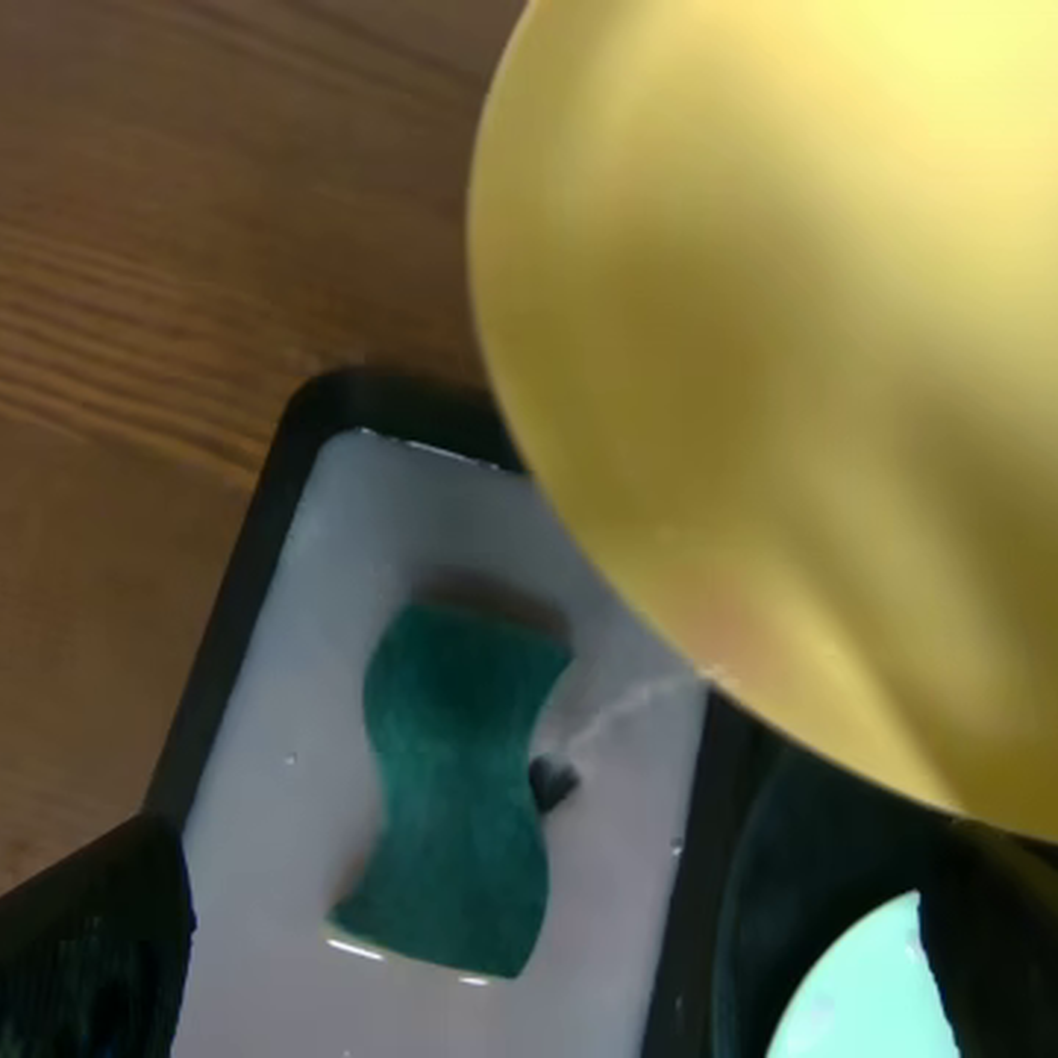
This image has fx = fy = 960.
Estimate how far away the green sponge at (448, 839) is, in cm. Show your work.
Real size ≈ 11.2 cm
Edges: (431, 962), (480, 615)
Size in the image = √((480 − 431)² + (962 − 615)²) = 350 px
Depth = focal length × real size / size in the image = 960 × 11.2 / 350 = 30.7 cm
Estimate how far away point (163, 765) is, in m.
0.300
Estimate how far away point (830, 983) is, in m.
0.341
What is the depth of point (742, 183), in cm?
15.2
